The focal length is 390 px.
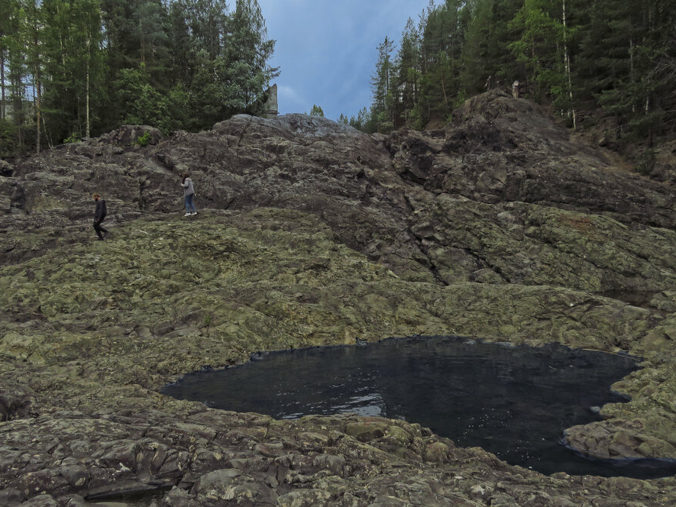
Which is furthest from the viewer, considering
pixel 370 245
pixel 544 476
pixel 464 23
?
pixel 464 23

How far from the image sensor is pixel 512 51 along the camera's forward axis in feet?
165

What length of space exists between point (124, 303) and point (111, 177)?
651 inches

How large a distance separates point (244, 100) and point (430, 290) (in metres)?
41.6

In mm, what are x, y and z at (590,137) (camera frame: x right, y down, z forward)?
(26818, -12255, 39883)

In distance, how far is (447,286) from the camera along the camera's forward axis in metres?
25.0

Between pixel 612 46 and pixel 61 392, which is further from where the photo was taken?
pixel 612 46

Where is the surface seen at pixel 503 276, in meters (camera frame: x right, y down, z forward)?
(12.16, 1.64, 27.83)

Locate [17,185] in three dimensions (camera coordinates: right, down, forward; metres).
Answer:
(-24.06, -5.11, 30.53)

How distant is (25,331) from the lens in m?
17.1

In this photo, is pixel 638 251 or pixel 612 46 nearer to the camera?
pixel 638 251

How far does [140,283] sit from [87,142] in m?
23.2

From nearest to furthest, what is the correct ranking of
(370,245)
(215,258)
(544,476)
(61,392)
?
(544,476)
(61,392)
(215,258)
(370,245)

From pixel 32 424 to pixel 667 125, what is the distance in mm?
46674

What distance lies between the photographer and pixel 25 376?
44.9 feet

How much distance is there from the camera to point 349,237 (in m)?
31.6

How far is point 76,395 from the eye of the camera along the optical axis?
12295mm

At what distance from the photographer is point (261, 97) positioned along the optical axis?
182 ft

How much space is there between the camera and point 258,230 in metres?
29.4

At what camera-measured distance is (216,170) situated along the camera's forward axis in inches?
1422

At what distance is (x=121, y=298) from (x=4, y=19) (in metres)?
46.2

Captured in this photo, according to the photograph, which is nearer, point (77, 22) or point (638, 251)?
point (638, 251)

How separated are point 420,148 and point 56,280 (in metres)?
34.6
